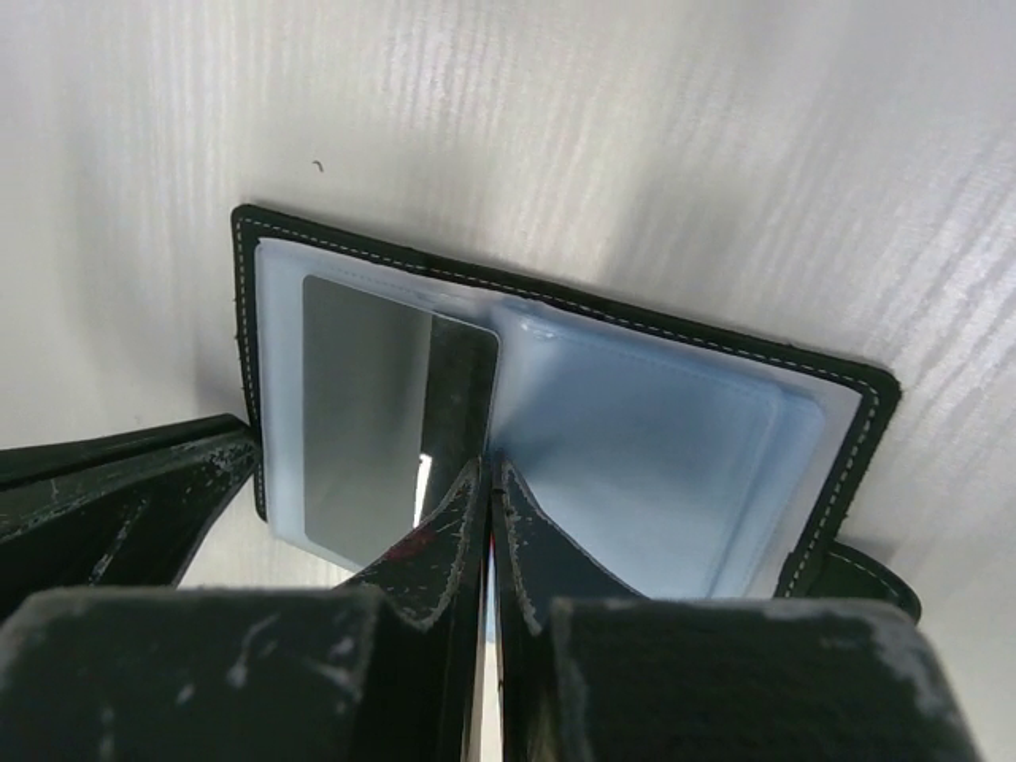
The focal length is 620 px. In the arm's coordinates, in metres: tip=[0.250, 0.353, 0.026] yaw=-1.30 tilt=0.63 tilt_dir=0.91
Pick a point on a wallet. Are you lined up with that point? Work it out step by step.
Wallet: pixel (696, 453)
Spot straight below the gripper: (504, 457)
Error right in the image ~ 0.046 m
Error up in the image ~ 0.011 m
Image right, in the arm's axes = (cos(yaw), sin(yaw)) = (cos(-1.30), sin(-1.30)) = (0.267, -0.964)
Image up, in the arm's axes = (-sin(yaw), cos(yaw)) = (0.964, 0.267)
Move = error right * image right + error up * image up = 0.046 * (0.267, -0.964) + 0.011 * (0.964, 0.267) = (0.023, -0.041) m
Goal = tip + move = (0.250, 0.353) + (0.023, -0.041) = (0.273, 0.312) m
Distance to move = sqrt(0.023**2 + (-0.041)**2) = 0.047 m
Lined up (within 0.02 m)? 0.047 >= 0.02, so no
